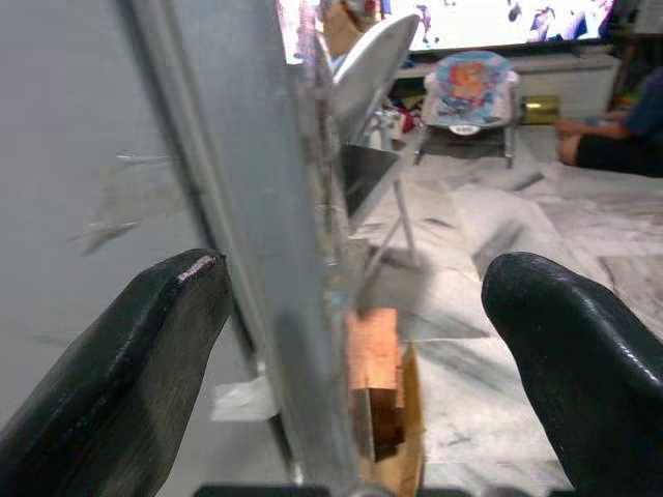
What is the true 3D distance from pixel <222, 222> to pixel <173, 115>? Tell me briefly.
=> The distance from pixel <222, 222> to pixel <173, 115> is 4.1 centimetres.
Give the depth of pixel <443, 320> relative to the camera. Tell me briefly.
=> The z-distance from the camera to pixel <443, 320> is 110.9 centimetres.
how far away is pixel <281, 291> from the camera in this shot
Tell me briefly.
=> The depth of pixel <281, 291> is 17.9 centimetres.
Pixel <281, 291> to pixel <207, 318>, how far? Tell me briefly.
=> Measured in 3D, the distance from pixel <281, 291> to pixel <207, 318> is 8.8 centimetres.
